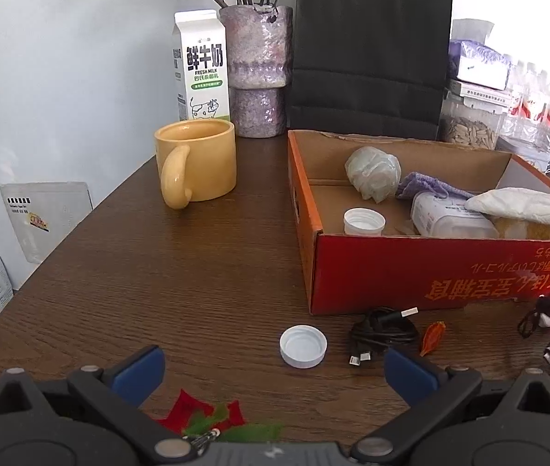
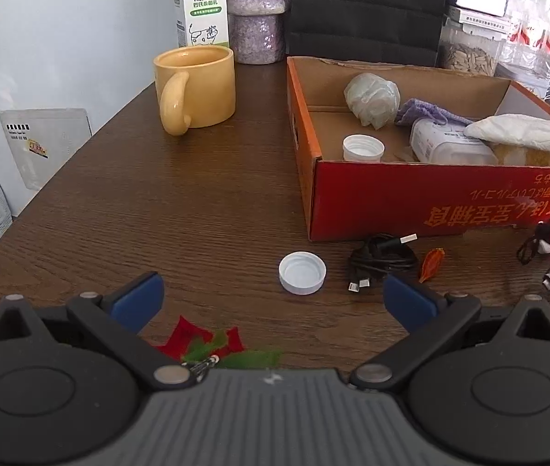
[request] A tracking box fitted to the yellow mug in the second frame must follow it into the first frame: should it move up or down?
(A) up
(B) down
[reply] B
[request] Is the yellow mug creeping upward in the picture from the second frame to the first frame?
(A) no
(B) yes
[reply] A
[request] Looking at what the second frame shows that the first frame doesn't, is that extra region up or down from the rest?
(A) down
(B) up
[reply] A
